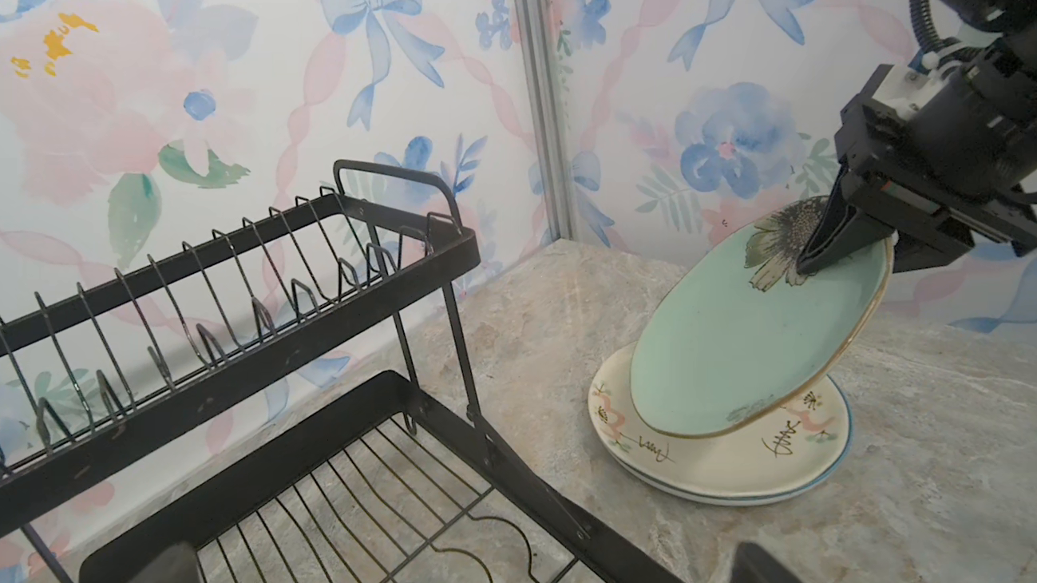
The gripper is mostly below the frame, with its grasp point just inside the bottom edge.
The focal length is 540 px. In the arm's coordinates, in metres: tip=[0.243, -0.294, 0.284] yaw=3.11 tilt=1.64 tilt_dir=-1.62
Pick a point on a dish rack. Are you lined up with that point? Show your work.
Dish rack: at (409, 580)
Going straight down, the gripper lands: below the picture
Offset right in the picture ≈ -0.094 m
Offset up in the picture ≈ 0.218 m
Picture right, in the arm's axes = (cos(yaw), sin(yaw)) = (cos(3.11), sin(3.11)) = (-1.000, 0.032)
Picture up, in the arm's axes = (-sin(yaw), cos(yaw)) = (-0.032, -1.000)
Move = offset right × picture right + offset up × picture up = -0.094 × (-1.000, 0.032) + 0.218 × (-0.032, -1.000) = (0.087, -0.221) m
Target = tip + move = (0.243, -0.294) + (0.087, -0.221) = (0.330, -0.515) m
Distance to move = √(0.087² + (-0.221)²) = 0.238 m
Lined up (within 0.02 m)? 0.238 ≥ 0.02, so no
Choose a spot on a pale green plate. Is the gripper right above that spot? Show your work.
Pale green plate: at (745, 337)
Going straight down, the gripper lands: below the picture
Offset right in the picture ≈ 0.178 m
Offset up in the picture ≈ 0.267 m
Picture right, in the arm's axes = (cos(yaw), sin(yaw)) = (cos(3.11), sin(3.11)) = (-1.000, 0.032)
Picture up, in the arm's axes = (-sin(yaw), cos(yaw)) = (-0.032, -1.000)
Move = offset right × picture right + offset up × picture up = 0.178 × (-1.000, 0.032) + 0.267 × (-0.032, -1.000) = (-0.187, -0.261) m
Target = tip + move = (0.243, -0.294) + (-0.187, -0.261) = (0.056, -0.555) m
Distance to move = √((-0.187)² + (-0.261)²) = 0.321 m
Lined up (within 0.02 m)? 0.321 ≥ 0.02, so no
